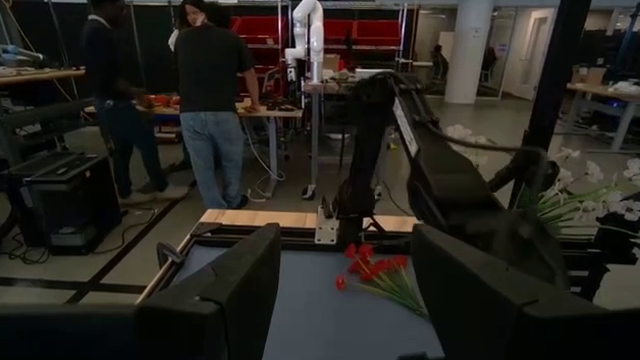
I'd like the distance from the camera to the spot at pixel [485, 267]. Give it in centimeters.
7.4 centimeters
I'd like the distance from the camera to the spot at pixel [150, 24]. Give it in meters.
4.041 meters
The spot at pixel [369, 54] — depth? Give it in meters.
4.716 meters
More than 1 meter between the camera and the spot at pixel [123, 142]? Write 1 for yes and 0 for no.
1
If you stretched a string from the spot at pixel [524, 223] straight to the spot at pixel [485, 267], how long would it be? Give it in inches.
8.8 inches
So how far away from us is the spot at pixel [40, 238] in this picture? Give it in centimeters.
219.4 centimeters
